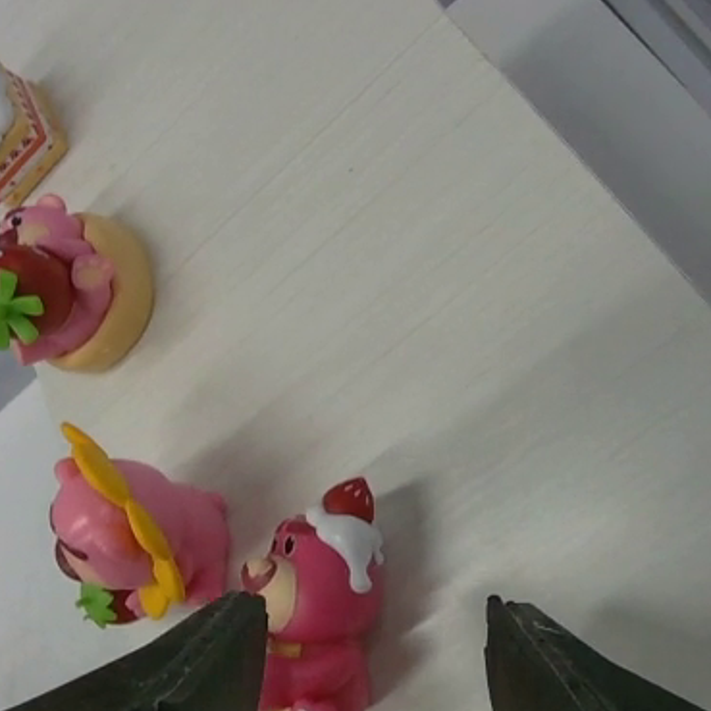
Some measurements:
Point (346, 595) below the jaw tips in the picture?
yes
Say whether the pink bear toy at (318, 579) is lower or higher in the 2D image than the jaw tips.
lower
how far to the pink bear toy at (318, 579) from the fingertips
approximately 1.2 inches
